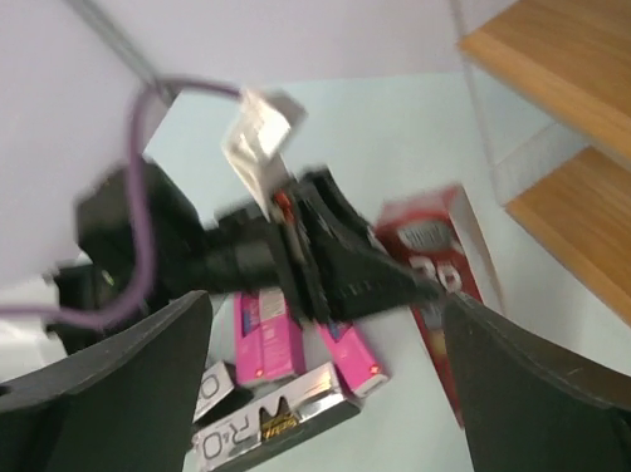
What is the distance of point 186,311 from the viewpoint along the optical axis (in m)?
0.124

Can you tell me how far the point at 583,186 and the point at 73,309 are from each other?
1.658ft

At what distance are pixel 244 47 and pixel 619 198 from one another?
2.026 ft

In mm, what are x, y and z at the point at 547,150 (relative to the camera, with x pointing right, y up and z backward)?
(275, 102, -573)

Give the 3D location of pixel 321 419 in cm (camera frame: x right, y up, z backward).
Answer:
(0.6, -19.0, -50.4)

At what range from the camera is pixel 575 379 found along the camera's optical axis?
0.252 feet

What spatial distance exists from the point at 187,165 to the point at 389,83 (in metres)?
0.386

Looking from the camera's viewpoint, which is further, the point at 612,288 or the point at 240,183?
the point at 240,183

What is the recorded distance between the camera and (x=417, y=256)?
339mm

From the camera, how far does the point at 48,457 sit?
6.5cm

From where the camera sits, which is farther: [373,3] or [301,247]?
[373,3]

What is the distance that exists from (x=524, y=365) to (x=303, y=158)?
2.287ft

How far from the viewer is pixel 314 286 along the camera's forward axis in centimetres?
33.0

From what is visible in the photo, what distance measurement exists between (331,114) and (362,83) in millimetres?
74

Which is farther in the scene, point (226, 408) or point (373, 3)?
point (373, 3)

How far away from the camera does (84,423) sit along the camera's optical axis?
0.074 metres

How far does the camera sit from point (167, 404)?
0.360ft

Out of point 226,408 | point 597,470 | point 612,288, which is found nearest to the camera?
point 597,470

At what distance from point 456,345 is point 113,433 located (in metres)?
0.088

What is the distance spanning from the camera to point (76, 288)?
360mm

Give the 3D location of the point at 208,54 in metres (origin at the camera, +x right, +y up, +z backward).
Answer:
(-0.193, 0.327, -0.891)

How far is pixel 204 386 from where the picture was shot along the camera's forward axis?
1.872 feet

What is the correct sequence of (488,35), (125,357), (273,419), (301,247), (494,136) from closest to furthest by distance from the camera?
(125,357) < (301,247) < (488,35) < (273,419) < (494,136)
